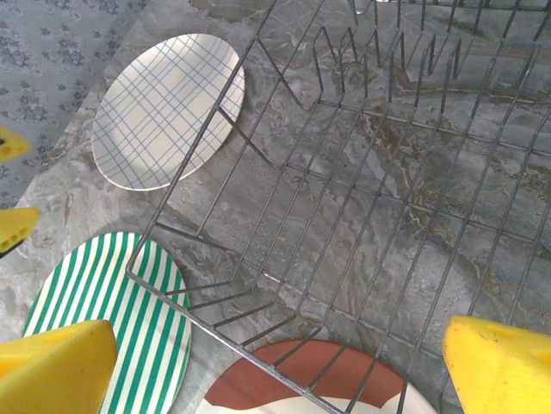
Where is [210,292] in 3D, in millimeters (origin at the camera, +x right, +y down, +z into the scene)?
(-72, 93, 366)

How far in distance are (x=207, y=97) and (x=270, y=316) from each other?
30.2 centimetres

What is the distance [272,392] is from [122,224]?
283 mm

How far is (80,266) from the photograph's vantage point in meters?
0.438

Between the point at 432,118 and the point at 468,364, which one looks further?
the point at 432,118

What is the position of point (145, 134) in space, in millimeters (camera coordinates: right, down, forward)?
(-189, -104, 482)

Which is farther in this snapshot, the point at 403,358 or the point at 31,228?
the point at 31,228

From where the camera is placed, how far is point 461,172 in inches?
12.46

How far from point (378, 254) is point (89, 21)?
62.0 cm

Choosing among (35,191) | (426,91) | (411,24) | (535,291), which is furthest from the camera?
(35,191)

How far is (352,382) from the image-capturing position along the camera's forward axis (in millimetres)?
286

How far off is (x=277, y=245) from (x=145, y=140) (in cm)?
26.1

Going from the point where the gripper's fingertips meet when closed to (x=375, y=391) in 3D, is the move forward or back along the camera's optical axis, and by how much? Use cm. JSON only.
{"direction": "forward", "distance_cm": 18.5}

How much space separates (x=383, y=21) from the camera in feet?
1.330

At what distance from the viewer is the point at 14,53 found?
0.512m

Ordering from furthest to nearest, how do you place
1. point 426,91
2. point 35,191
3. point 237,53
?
point 35,191
point 237,53
point 426,91

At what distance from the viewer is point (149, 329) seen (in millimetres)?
372

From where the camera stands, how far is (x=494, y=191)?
0.989 feet

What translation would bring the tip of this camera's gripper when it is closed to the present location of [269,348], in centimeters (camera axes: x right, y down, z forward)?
(-0.8, 10.0, 22.7)

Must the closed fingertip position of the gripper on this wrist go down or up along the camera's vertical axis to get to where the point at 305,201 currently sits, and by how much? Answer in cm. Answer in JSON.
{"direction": "up", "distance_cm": 4.2}

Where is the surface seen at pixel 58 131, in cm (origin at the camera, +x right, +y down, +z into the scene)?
(-39.6, -13.7, 60.3)

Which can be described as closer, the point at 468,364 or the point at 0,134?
the point at 468,364

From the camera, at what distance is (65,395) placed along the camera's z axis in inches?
2.91

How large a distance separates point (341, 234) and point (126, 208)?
11.41 inches

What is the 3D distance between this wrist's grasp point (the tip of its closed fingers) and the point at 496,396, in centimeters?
5.2

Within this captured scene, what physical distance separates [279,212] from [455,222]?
0.173m

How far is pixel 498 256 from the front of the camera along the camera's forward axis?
284 millimetres
